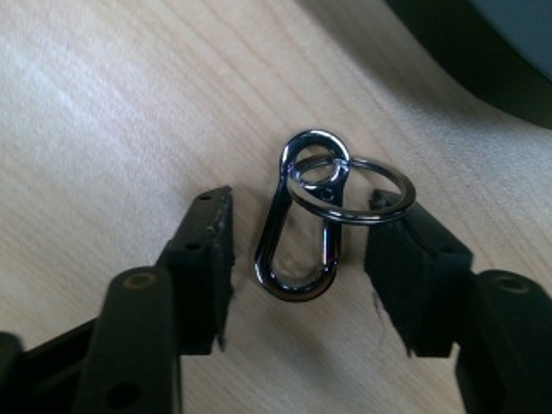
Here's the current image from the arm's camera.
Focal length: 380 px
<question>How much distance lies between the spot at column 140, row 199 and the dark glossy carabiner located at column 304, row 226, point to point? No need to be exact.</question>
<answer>About 5 centimeters</answer>
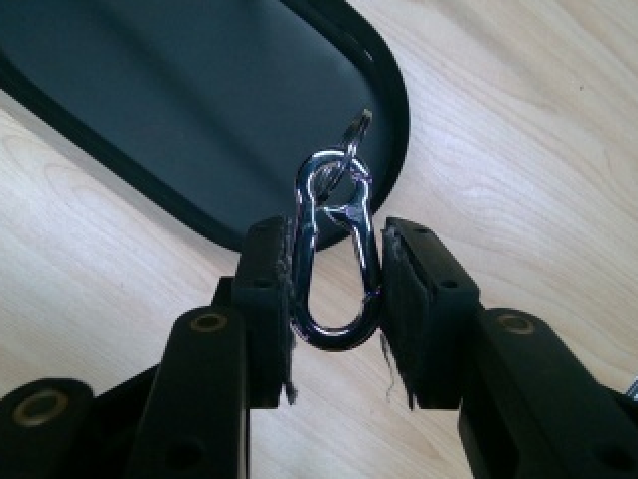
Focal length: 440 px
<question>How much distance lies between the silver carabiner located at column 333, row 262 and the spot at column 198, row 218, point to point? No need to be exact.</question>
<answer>About 9 centimeters</answer>
